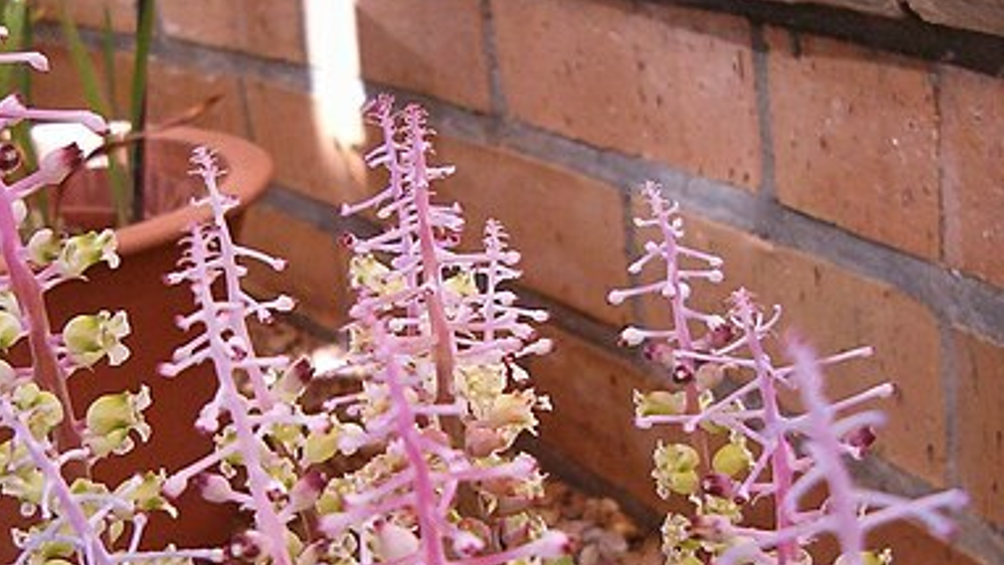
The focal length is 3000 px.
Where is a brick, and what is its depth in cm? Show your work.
Pixel: (634, 80)
Edge pixels: (495, 27), (758, 124)
Span in pixels = √((758 - 495)² + (124 - 27)²) = 280 px
True span ≈ 19.0 cm
Distance = focal length × true span / span in pixels = 3000 × 19.0 / 280 = 203.6 cm
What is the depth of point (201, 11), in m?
2.758
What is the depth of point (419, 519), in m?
1.041
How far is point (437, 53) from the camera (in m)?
2.316
